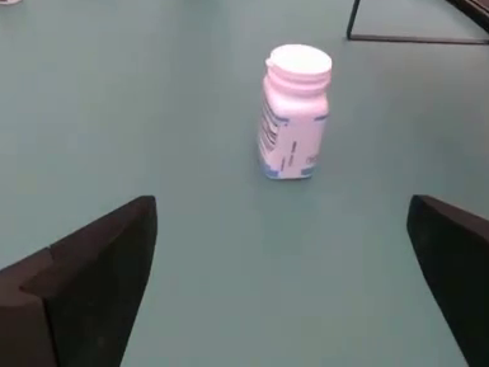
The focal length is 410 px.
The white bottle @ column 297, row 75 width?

The width across the white bottle @ column 297, row 75 works out to 4.1 centimetres.

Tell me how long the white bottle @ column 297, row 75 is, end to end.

The longest side of the white bottle @ column 297, row 75 is approximately 9.0 centimetres.

